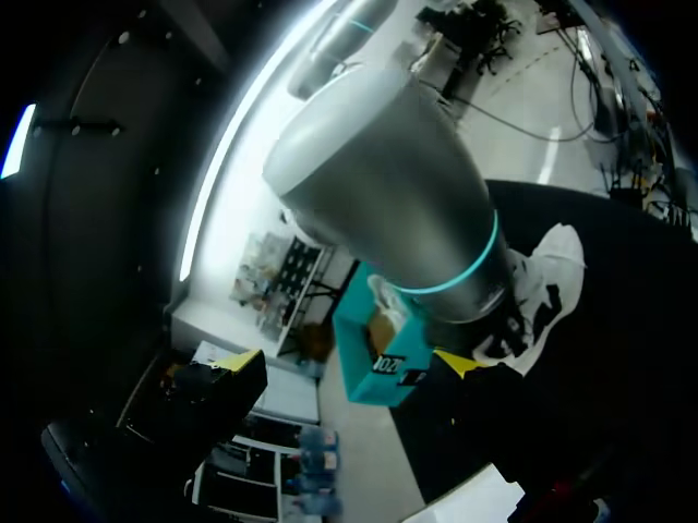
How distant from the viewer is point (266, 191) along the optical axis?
2886 mm

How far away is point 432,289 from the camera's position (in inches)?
5.12

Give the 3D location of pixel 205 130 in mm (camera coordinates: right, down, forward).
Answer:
(-1877, -1793, 2177)

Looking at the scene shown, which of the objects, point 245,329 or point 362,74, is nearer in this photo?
point 362,74

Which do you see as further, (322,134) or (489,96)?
(489,96)

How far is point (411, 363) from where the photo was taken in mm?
479

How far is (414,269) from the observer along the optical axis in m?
0.118

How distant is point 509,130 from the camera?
137.0 centimetres

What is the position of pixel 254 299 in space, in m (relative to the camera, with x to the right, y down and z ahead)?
(-1.517, 0.509, 3.455)

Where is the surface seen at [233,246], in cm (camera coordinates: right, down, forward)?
(-171.9, -30.7, 312.4)

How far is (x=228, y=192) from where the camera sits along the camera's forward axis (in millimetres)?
2823

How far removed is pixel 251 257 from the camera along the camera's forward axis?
3198 mm

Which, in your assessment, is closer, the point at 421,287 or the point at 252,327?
the point at 421,287

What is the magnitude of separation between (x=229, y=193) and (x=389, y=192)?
339.1 cm

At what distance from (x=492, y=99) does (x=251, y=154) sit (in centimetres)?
309.3

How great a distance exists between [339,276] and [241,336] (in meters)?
1.825

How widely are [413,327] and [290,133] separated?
0.429 m

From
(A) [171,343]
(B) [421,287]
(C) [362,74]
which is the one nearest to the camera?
(C) [362,74]

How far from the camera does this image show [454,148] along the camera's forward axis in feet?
0.282

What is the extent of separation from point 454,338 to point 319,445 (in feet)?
8.066

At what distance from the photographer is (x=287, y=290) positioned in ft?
9.962

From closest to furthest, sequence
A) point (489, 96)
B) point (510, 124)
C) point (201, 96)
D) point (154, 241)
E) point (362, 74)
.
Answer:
point (362, 74)
point (510, 124)
point (489, 96)
point (201, 96)
point (154, 241)

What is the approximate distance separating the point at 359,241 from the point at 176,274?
3.466 m
